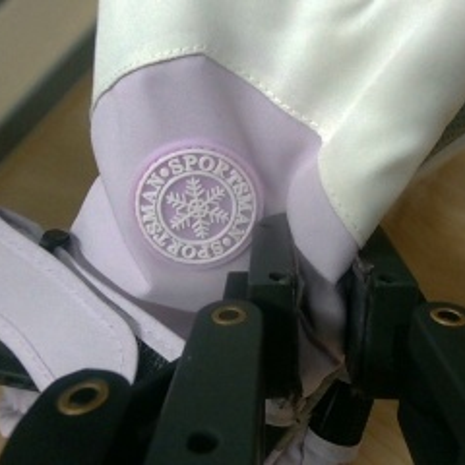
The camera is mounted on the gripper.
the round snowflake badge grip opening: 2.6cm
